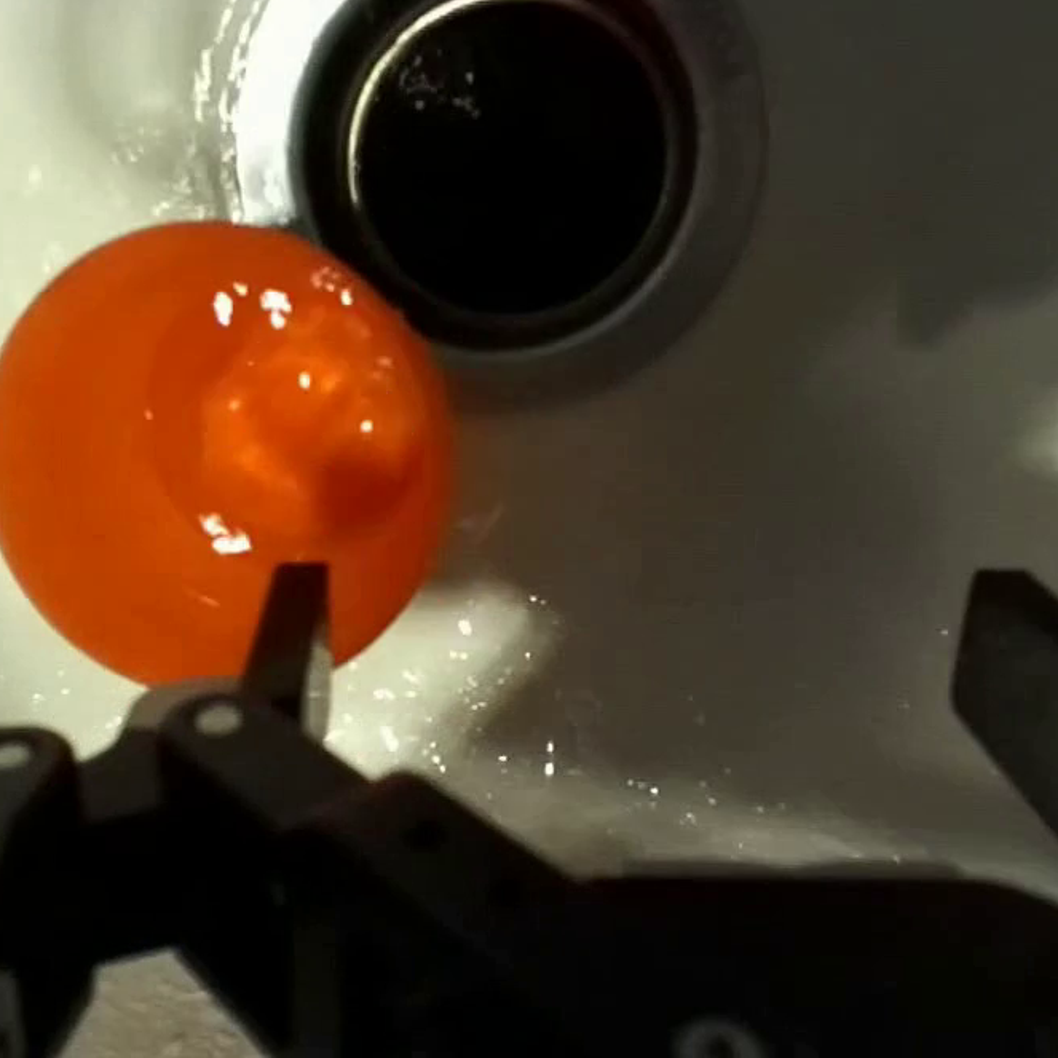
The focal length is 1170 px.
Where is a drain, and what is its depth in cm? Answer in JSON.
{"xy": [500, 130], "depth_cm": 25.4}
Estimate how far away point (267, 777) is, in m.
0.105
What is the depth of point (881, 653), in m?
0.255
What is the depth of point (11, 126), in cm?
26.5
